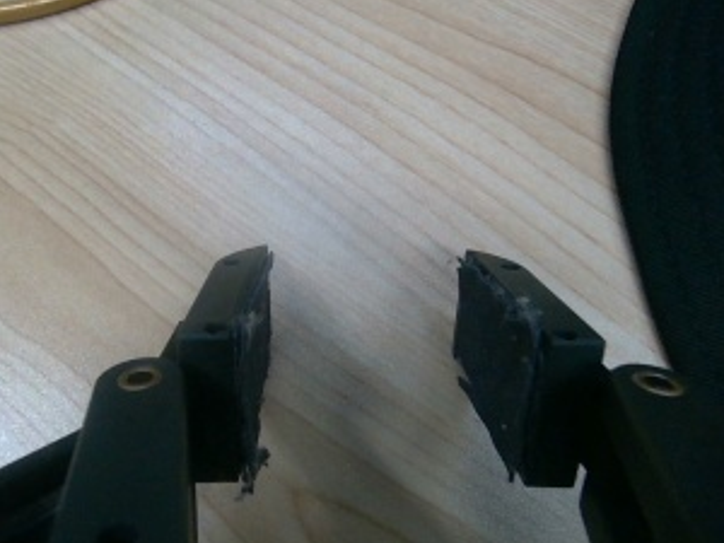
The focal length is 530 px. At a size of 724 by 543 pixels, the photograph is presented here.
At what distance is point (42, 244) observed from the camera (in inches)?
4.52

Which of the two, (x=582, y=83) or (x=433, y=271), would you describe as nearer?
(x=433, y=271)

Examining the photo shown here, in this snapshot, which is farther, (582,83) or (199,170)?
(582,83)

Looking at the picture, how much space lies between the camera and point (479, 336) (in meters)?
0.089

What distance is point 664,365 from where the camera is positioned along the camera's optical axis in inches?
4.67

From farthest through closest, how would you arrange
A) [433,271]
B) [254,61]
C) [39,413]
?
[254,61], [433,271], [39,413]

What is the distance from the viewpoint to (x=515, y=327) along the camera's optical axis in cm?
7.7

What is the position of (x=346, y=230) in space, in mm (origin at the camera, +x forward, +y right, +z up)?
(125, -4, 10)

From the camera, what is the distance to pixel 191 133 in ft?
0.432

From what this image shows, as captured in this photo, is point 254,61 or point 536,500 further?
point 254,61

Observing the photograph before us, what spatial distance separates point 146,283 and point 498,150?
9.3cm

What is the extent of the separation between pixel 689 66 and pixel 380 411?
0.396 ft

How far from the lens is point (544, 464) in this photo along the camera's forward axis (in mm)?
76

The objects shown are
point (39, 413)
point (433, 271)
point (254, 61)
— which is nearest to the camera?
point (39, 413)

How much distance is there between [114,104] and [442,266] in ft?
0.311

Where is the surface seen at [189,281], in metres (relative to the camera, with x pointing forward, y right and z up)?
(0.115, -0.039, -0.002)

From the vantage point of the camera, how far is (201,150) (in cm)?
13.0

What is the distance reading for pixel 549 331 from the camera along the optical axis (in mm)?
72

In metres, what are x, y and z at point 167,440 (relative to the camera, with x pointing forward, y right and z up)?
(0.055, -0.021, -0.018)

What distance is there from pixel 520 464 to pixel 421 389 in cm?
3.6

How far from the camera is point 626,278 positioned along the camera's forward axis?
127 millimetres

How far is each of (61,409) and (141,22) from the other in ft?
0.360

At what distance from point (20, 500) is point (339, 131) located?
0.107m
